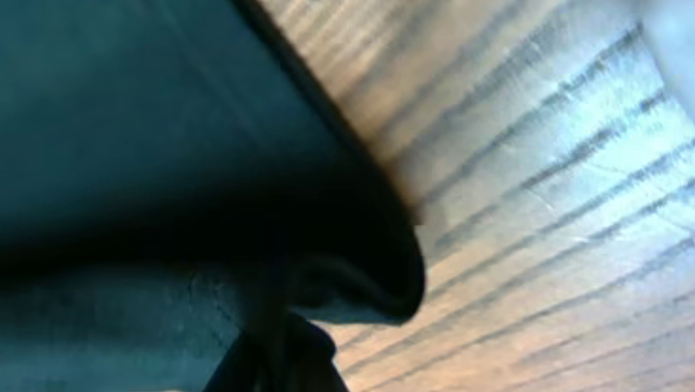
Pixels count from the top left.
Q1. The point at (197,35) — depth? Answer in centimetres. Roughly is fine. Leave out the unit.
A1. 12

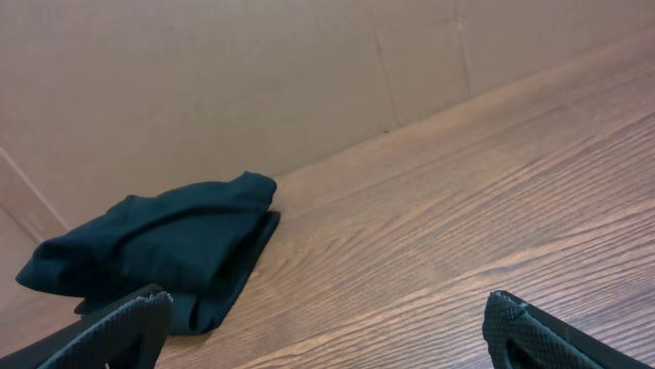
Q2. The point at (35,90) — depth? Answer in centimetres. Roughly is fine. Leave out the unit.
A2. 52

